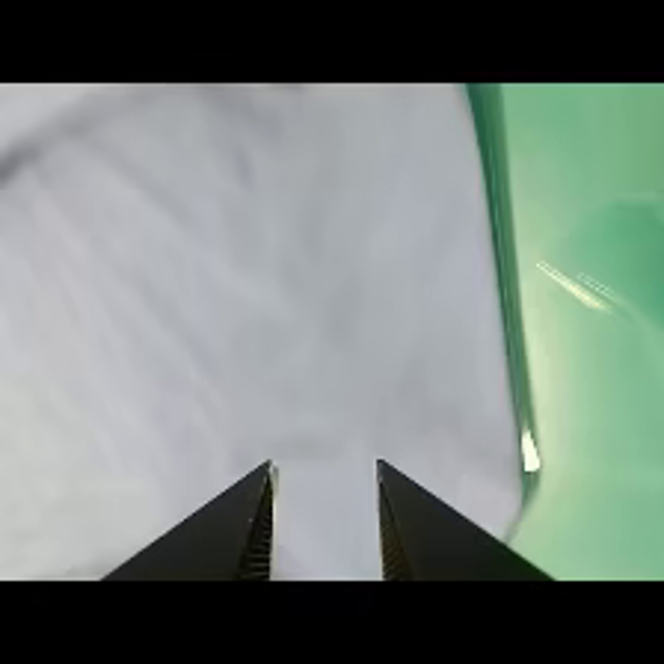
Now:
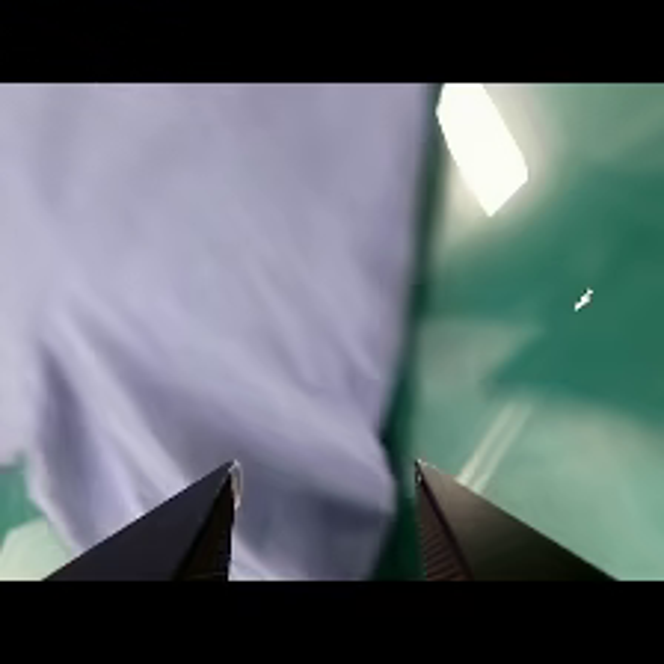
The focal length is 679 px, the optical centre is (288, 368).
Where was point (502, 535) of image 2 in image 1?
on the gripper
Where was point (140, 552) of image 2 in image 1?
on the gripper
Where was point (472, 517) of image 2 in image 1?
on the gripper
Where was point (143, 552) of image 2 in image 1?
on the gripper
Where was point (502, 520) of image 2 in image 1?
on the gripper
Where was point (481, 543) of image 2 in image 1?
on the gripper
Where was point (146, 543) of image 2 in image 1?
on the gripper
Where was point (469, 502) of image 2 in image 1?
on the gripper
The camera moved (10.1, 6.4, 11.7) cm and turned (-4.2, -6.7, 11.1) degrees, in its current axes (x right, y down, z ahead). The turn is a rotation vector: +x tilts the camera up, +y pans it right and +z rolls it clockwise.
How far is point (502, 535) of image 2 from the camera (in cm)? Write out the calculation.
Same point in image 1: it moves with the camera, so can't triangulate
Depth by eye ≈ 11.6 cm
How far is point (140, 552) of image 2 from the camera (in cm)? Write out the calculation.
Same point in image 1: it moves with the camera, so can't triangulate
Depth by eye ≈ 11.4 cm
